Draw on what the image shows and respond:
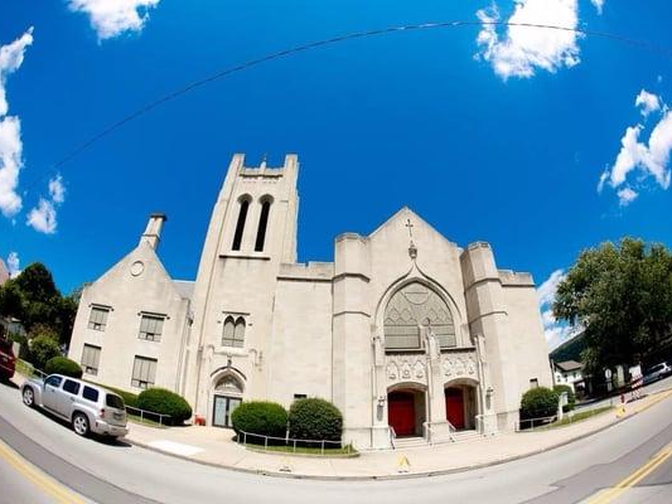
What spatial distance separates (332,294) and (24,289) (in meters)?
17.2

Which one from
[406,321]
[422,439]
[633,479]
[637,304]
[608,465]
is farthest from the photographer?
[637,304]

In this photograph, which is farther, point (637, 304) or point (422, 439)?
point (637, 304)

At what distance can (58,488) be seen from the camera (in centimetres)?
604

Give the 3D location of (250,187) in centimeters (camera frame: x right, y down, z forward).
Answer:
(-818, -617, 3269)

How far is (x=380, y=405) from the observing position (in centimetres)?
2146

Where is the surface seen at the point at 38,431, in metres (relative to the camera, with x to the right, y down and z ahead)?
(-7.61, 4.61, 8.84)

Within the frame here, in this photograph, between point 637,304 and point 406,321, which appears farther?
point 637,304

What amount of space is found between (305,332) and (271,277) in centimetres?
584

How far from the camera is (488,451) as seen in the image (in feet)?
50.8

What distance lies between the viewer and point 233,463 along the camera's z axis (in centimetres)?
1211

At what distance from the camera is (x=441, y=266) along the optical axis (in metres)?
28.1

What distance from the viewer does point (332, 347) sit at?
23.9 m

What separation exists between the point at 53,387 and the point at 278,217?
854 inches

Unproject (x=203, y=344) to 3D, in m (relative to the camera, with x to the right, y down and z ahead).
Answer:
(-9.79, 6.90, 25.37)

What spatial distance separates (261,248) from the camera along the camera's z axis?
3090 cm

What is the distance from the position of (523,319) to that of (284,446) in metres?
20.1

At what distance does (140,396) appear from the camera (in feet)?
62.5

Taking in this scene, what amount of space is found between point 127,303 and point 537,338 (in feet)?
99.9

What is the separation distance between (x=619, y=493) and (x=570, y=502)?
3.20 feet

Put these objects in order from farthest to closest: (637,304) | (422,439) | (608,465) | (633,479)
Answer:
(637,304) > (422,439) > (608,465) > (633,479)

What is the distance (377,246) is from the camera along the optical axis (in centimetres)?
2821

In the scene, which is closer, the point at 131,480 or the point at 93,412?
the point at 131,480
